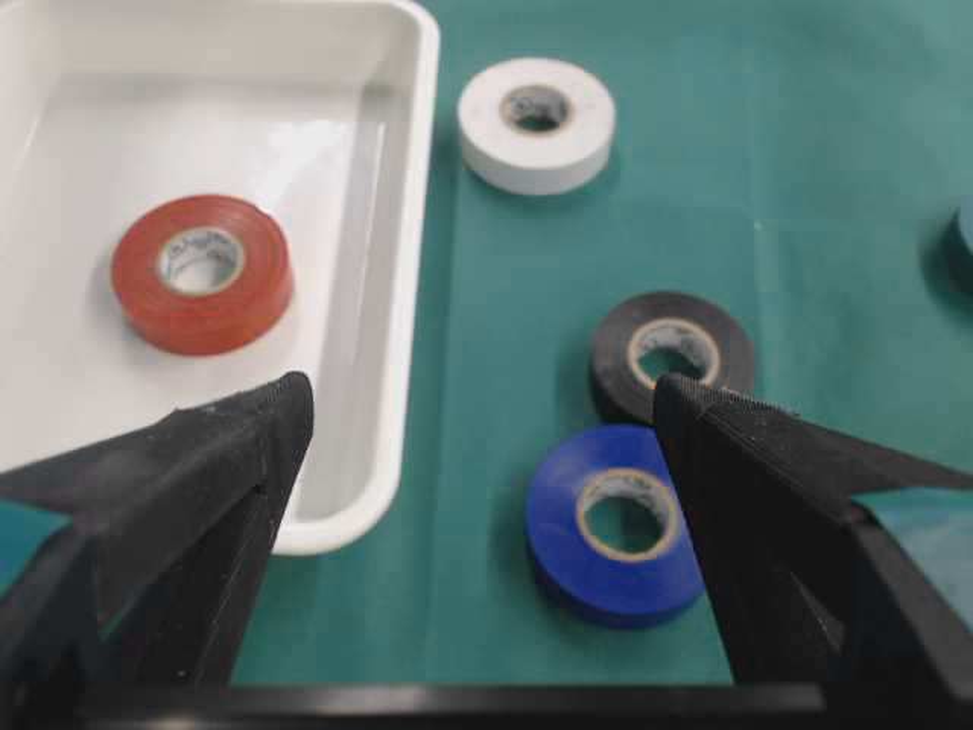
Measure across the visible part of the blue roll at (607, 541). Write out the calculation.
Actual size: about 7.3 cm
Edges: (576, 437), (634, 626)
Size in the image = sqrt((634 - 576)^2 + (626 - 437)^2) = 198 px
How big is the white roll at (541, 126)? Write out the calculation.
Actual size: about 7.4 cm
Edges: (459, 126), (613, 126)
Size in the image = 613 - 459 = 154 px
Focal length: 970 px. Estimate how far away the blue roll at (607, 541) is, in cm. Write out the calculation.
Distance from the camera = focal length * actual size / size in the image = 970 * 7.3 / 198 = 35.8 cm
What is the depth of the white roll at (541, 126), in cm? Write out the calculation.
Distance from the camera = focal length * actual size / size in the image = 970 * 7.4 / 154 = 46.6 cm
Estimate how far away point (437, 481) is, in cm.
38.3
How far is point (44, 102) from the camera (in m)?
0.487
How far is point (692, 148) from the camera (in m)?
0.484
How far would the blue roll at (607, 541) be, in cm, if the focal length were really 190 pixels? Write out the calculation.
Distance from the camera = focal length * actual size / size in the image = 190 * 7.3 / 198 = 7.0 cm
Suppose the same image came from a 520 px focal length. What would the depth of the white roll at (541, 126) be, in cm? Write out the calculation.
Distance from the camera = focal length * actual size / size in the image = 520 * 7.4 / 154 = 25.0 cm
